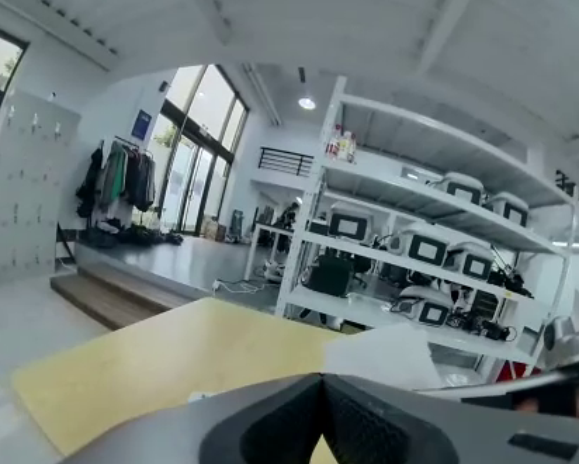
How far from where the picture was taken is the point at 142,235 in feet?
10.642

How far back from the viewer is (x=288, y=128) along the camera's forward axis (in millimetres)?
7077

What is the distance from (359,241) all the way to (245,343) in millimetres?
1009

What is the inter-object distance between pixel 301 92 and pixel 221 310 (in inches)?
256.38

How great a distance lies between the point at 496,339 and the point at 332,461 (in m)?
1.876

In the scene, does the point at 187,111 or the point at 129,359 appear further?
the point at 187,111

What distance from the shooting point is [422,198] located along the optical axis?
1.158 metres

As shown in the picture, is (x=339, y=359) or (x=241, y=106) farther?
(x=241, y=106)

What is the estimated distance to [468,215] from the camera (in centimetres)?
104.1

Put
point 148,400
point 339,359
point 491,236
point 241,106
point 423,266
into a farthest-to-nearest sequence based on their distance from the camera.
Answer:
point 241,106 > point 491,236 > point 423,266 > point 148,400 > point 339,359

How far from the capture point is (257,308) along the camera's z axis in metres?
1.737

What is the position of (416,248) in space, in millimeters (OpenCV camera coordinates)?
(734, 74, 1098)

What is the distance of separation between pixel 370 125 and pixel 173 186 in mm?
4463

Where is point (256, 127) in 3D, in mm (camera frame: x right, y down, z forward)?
(-1093, -3382, 6732)

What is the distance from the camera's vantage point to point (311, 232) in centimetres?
113.1

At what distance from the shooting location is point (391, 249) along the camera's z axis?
1.225 metres

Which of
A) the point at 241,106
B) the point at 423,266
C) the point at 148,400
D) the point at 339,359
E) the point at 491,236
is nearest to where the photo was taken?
the point at 339,359

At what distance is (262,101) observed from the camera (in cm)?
616.9

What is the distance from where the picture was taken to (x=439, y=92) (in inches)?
58.71

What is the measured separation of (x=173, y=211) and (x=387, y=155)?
457.4 cm

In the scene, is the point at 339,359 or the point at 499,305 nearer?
the point at 339,359

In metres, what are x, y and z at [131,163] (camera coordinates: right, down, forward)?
(-2.311, -1.065, 2.814)

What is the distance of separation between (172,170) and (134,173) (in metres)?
1.646
